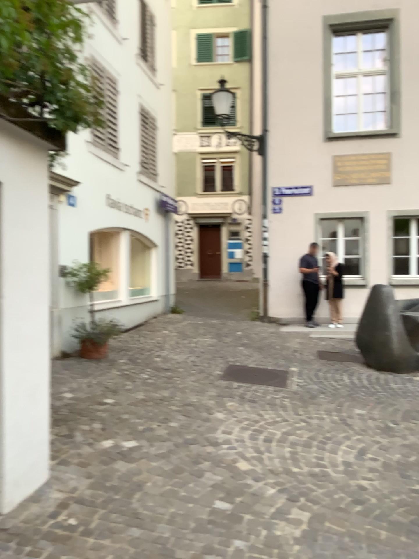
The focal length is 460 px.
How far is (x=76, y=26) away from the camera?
267 centimetres

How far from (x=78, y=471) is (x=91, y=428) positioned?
0.74 metres

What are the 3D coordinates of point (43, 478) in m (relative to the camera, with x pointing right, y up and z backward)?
(-1.03, -1.24, -2.85)

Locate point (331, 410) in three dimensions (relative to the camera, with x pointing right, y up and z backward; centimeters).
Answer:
(125, -136, -475)

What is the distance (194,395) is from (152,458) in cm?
155

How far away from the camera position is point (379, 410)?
16.0 ft

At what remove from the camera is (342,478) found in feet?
10.9

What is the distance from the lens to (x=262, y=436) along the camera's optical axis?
3914 mm

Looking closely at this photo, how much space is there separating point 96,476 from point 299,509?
4.27 feet

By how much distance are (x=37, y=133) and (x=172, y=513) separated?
2346mm

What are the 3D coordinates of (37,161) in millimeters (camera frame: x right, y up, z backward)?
(-1036, 695, -2762)

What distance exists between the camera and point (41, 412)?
283 cm

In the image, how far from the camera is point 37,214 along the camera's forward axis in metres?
2.76

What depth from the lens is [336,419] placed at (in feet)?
14.8

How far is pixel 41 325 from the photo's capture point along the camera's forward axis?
2803mm

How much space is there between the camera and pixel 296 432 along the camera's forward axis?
409 cm

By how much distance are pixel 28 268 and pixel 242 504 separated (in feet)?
6.27
